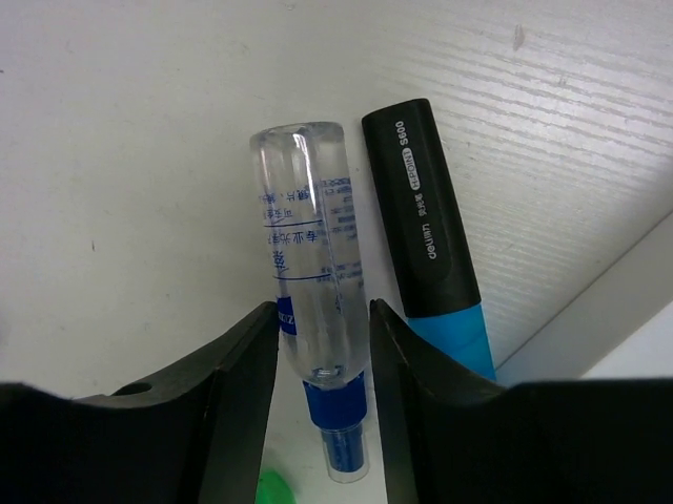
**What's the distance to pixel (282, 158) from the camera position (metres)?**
0.12 metres

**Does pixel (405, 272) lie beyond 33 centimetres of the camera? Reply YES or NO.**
NO

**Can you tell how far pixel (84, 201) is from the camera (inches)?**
7 inches

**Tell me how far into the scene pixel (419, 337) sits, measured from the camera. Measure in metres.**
0.10 metres

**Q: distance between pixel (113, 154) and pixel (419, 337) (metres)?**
0.14 metres

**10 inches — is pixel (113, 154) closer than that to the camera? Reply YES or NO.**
YES

